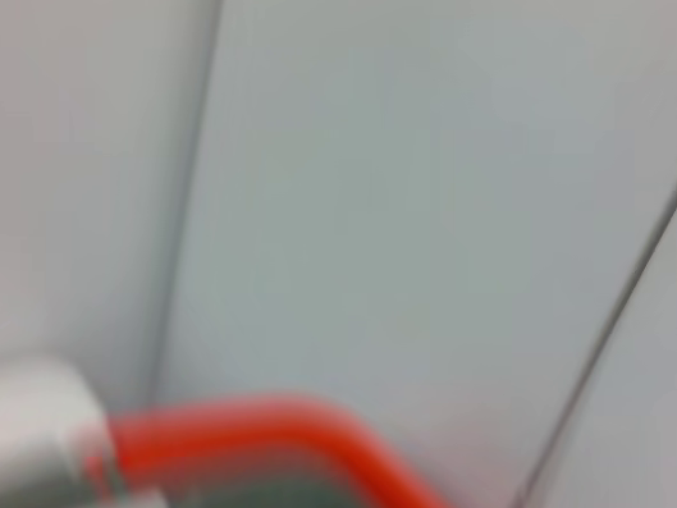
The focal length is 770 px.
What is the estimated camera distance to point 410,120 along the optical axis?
39.6 centimetres

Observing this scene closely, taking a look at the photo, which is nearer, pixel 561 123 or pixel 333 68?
pixel 561 123

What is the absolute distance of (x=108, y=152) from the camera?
2.036ft

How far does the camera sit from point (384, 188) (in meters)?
0.416

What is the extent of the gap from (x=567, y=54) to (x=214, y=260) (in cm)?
34.6

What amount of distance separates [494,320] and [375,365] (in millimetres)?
95

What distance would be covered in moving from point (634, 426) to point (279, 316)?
264 mm

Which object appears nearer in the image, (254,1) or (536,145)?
(536,145)

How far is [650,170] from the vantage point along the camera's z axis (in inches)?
11.37

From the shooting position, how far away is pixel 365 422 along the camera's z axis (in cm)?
44.2

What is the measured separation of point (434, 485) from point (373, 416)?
0.057 metres

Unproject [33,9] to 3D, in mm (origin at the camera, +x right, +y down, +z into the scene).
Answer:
(-204, -164, 534)

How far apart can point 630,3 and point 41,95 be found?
16.87 inches

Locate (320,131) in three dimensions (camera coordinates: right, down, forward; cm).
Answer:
(-1.1, -7.3, 46.4)

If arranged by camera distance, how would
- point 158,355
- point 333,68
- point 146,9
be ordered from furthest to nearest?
point 158,355 → point 146,9 → point 333,68

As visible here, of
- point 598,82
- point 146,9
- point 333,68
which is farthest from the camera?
point 146,9

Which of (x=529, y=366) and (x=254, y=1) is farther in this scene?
(x=254, y=1)

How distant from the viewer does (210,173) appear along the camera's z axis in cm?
59.5

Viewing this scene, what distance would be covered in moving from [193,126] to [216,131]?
0.048 meters

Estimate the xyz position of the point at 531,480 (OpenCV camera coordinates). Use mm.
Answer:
(86, 101, 342)

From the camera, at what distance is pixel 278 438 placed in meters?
0.389

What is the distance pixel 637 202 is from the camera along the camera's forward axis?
0.964ft

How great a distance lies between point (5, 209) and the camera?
0.600 metres
